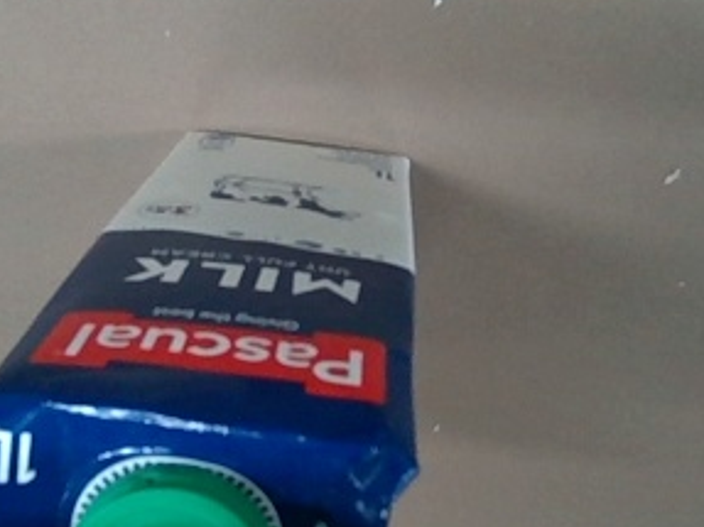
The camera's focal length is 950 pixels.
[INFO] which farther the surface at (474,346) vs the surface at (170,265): the surface at (474,346)
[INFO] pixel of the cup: not in frame
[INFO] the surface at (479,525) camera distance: 36.8 centimeters
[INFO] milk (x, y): (214,422)
